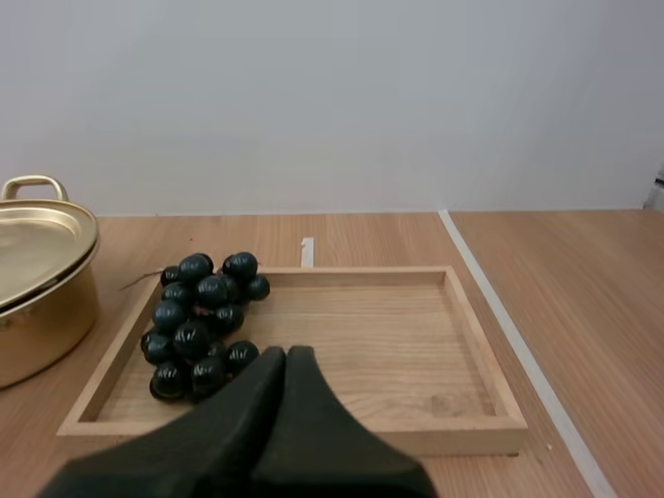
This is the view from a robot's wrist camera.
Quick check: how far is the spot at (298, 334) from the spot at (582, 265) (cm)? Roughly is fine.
Just about 30 cm.
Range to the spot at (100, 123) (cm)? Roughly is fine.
43 cm or so.
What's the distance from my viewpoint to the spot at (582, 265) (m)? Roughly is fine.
The depth is 0.40 m.
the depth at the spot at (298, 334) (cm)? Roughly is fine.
I'd estimate 30 cm.
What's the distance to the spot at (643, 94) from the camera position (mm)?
435 mm or so.
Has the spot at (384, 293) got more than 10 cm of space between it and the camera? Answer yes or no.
yes
